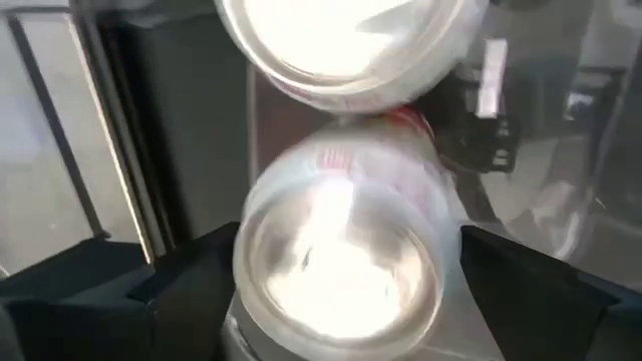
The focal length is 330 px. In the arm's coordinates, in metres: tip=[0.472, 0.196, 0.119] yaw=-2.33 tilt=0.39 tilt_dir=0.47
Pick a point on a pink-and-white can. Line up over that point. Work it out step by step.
Pink-and-white can: at (341, 265)
Going straight down, the gripper lands at: (354, 239)
Gap right in the image ~ 0.004 m
Gap up in the image ~ 0.004 m
Image right, in the arm's axes = (cos(yaw), sin(yaw)) = (cos(-2.33), sin(-2.33)) = (-0.688, -0.725)
Image up, in the arm's axes = (-sin(yaw), cos(yaw)) = (0.725, -0.688)
Move = gap right * image right + gap up * image up = 0.004 * (-0.688, -0.725) + 0.004 * (0.725, -0.688) = (0.000, -0.006) m
Target = tip + move = (0.472, 0.196) + (0.000, -0.006) = (0.472, 0.190) m
Distance to move = sqrt(0.000**2 + (-0.006)**2) = 0.006 m
Lined up before the move (within 0.02 m)? 0.006 < 0.02, so yes
